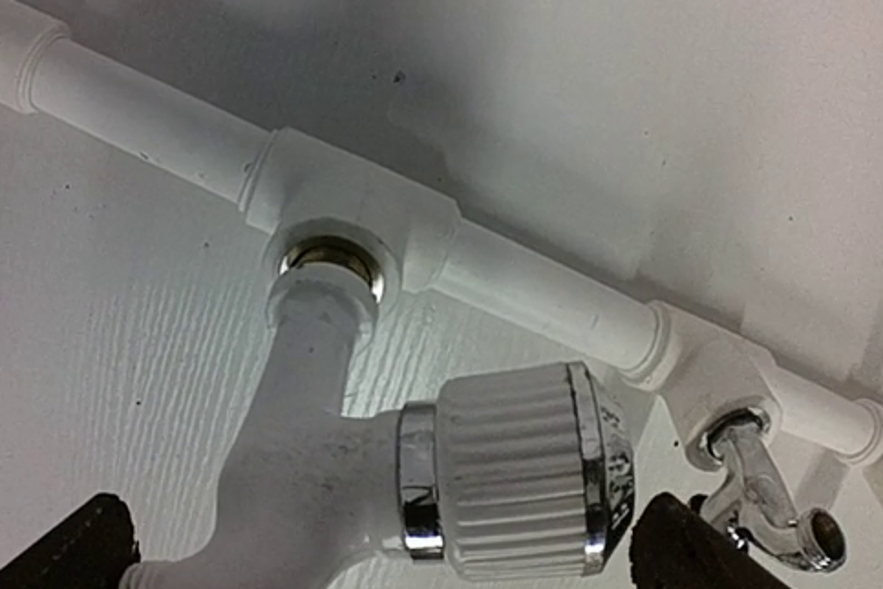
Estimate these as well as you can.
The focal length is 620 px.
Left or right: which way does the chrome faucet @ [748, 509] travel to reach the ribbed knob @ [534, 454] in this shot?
left
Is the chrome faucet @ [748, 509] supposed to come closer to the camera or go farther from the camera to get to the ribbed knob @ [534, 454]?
closer
